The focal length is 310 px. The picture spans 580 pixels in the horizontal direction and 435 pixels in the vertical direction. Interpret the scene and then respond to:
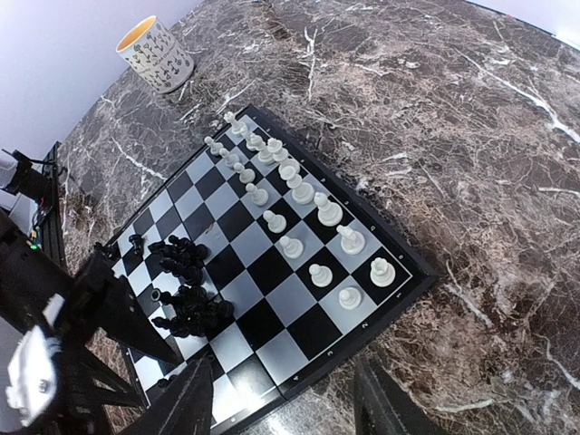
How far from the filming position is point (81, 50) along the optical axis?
59.8 cm

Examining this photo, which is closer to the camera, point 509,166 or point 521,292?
point 521,292

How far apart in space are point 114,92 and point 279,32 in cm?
44.2

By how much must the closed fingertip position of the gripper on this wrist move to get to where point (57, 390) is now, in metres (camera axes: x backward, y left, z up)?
(-0.002, 0.097, -0.022)

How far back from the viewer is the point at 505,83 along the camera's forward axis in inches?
9.52

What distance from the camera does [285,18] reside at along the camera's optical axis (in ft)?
1.47

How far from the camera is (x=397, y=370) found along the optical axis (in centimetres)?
19.4

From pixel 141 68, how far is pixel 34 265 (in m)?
0.40

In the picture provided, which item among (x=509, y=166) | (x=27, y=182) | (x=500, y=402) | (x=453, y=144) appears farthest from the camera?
(x=27, y=182)

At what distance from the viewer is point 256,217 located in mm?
277

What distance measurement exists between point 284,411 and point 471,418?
14.2cm

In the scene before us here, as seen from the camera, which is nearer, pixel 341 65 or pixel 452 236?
pixel 452 236

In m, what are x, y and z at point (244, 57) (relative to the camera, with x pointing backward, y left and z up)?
(-0.438, 0.058, 0.250)

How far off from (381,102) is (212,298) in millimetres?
252

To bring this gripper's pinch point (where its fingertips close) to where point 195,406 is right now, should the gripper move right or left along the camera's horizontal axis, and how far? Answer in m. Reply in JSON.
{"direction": "left", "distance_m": 0.026}

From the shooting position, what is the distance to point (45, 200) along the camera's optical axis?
0.55 metres

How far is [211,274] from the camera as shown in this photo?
27.3 centimetres

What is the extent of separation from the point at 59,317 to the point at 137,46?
1.358 feet

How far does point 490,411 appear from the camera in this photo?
0.497ft

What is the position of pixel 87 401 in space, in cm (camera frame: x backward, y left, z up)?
(-10.5, 8.9, -8.4)

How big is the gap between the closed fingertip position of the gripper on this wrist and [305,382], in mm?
128

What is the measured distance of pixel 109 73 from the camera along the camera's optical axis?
68.7 cm

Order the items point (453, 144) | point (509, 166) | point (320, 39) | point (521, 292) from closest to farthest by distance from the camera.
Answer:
point (521, 292) < point (509, 166) < point (453, 144) < point (320, 39)

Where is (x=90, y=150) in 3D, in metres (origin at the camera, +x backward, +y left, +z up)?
(-0.548, 0.395, 0.139)

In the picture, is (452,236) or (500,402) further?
(452,236)

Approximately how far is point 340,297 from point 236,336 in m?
0.09

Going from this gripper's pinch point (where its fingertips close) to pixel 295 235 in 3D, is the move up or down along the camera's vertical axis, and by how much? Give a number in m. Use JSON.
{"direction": "up", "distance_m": 0.038}
